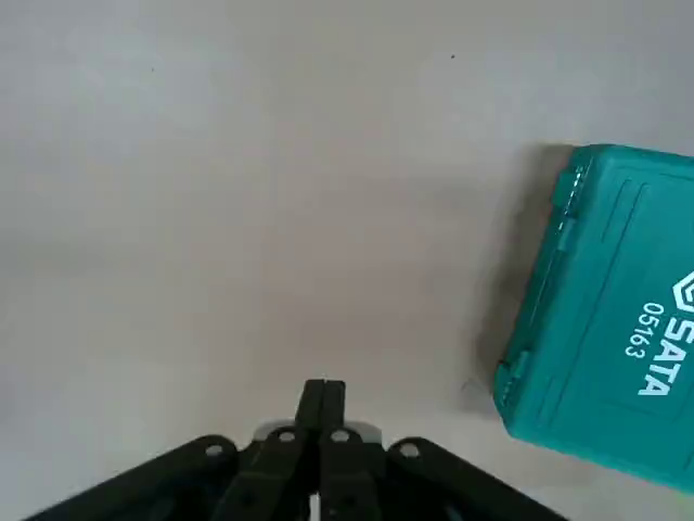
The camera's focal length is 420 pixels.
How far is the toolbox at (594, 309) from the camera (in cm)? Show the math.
Actual size: about 33.2 cm
Edges: (594, 145), (594, 460)
Size in the image = 460 - 145 = 315 px
Distance from the camera = focal length * actual size / size in the image = 420 * 33.2 / 315 = 44.3 cm
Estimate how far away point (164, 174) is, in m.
0.438
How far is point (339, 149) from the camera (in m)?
0.447
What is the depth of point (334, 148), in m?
0.447
